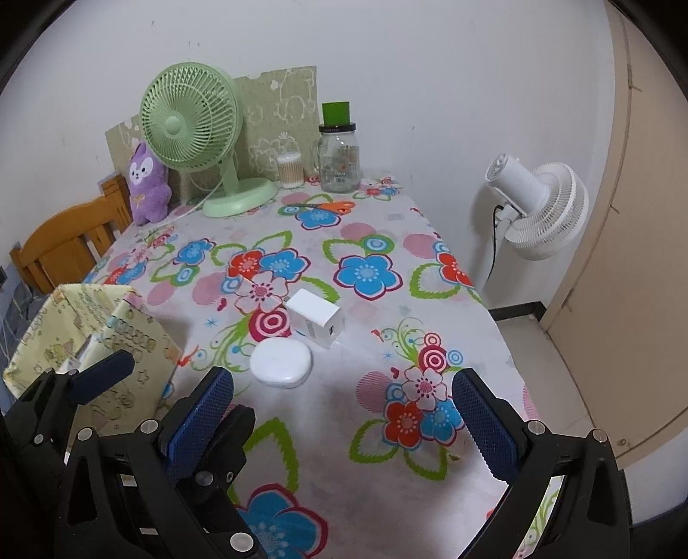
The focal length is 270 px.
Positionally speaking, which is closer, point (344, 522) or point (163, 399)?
point (344, 522)

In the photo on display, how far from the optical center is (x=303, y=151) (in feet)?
1.857

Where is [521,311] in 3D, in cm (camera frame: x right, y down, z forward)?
(90.9, 8.3, 111.4)

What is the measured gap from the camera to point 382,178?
56.3 cm

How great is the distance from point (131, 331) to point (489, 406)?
245 millimetres

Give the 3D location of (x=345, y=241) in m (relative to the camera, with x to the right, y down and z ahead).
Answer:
(0.005, -0.076, 0.372)

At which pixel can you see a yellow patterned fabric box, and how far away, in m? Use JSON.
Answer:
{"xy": [129, 344], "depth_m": 0.165}

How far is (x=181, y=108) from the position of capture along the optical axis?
0.928 ft

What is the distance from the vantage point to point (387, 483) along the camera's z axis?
0.152 m

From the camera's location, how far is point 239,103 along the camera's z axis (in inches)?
12.54

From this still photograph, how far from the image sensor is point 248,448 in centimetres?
17.4

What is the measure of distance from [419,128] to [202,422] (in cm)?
69.5

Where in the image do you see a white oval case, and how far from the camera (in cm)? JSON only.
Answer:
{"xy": [282, 361], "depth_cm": 21.5}

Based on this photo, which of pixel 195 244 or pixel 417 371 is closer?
pixel 417 371

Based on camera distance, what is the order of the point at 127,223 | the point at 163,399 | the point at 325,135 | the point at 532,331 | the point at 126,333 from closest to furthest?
the point at 126,333 → the point at 163,399 → the point at 325,135 → the point at 127,223 → the point at 532,331

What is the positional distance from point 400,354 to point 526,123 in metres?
0.775

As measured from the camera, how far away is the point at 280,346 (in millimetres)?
225

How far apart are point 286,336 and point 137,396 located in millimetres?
158

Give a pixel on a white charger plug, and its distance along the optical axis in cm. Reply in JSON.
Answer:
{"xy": [316, 320], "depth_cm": 22.3}

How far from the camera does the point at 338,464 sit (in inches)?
6.50
